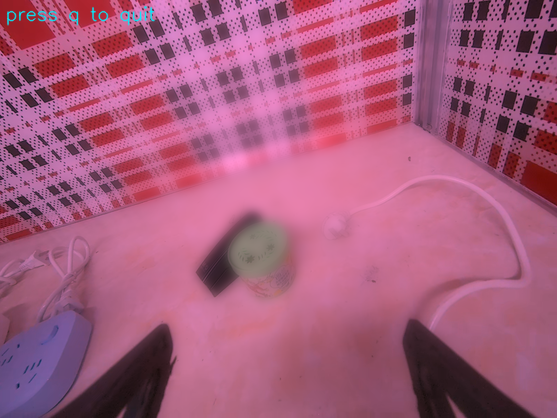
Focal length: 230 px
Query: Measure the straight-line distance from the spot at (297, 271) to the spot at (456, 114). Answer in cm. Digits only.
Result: 42.3
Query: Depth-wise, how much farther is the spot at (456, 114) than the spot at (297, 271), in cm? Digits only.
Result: 15.2
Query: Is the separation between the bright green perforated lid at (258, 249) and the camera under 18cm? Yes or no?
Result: No
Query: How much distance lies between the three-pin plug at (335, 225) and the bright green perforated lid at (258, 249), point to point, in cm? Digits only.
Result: 9.9
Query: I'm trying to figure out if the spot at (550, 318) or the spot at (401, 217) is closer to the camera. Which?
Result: spot at (550, 318)
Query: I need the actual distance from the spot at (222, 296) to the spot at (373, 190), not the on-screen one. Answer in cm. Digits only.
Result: 25.2
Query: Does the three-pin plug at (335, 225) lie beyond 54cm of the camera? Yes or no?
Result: No
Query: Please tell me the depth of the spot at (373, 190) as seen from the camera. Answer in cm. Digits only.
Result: 34.8
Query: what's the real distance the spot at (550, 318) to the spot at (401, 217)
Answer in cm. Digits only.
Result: 14.8
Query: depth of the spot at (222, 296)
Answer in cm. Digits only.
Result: 28.3
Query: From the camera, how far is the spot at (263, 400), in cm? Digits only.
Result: 19.5
